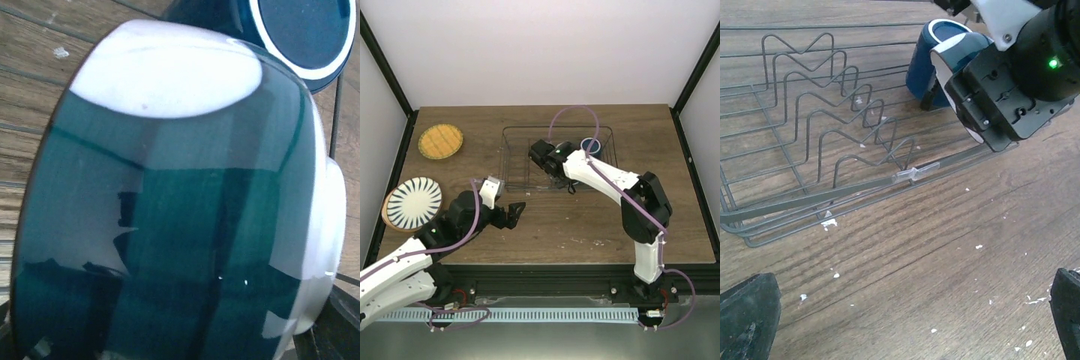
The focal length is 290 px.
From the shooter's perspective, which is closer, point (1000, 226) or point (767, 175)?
point (767, 175)

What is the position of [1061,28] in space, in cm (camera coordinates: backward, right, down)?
(-14.6, 8.3, -7.7)

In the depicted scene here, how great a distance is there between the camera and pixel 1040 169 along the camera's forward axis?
1.434 feet

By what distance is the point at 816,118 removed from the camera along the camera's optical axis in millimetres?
382

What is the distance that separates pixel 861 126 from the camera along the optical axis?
39.4 centimetres

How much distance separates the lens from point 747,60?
413 millimetres

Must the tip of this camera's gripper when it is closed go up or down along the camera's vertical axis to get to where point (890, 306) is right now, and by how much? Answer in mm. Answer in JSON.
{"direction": "down", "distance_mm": 81}

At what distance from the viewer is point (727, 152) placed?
32.2 cm

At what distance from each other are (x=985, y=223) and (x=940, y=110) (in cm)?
19.7

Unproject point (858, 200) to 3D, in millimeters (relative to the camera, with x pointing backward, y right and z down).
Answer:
(-326, -46, 23)

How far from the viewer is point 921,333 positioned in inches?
10.32

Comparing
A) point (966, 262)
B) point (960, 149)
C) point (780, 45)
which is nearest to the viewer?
point (966, 262)

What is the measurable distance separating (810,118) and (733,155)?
102 mm

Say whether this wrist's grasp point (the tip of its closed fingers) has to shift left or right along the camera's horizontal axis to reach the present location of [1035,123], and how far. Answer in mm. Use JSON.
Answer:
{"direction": "right", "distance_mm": 88}

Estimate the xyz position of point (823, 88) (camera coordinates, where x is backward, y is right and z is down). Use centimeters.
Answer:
(-41.9, -10.8, -12.8)

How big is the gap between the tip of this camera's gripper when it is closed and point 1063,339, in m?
0.047

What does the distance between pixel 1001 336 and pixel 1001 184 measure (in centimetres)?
19.2

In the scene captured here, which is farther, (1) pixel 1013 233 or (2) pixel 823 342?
(1) pixel 1013 233

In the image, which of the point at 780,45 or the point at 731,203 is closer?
the point at 731,203

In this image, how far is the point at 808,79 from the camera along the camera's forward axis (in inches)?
16.53

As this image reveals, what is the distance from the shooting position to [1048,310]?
305 mm

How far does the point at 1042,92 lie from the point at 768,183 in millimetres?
269

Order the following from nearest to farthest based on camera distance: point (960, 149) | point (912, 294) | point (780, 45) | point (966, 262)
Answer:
point (912, 294) → point (966, 262) → point (960, 149) → point (780, 45)

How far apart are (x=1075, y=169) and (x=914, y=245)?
0.318 meters

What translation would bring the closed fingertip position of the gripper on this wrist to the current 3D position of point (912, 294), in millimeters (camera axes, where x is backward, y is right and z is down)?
(-186, 7, 75)

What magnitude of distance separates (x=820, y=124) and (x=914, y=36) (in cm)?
31.7

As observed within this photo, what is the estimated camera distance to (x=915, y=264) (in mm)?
299
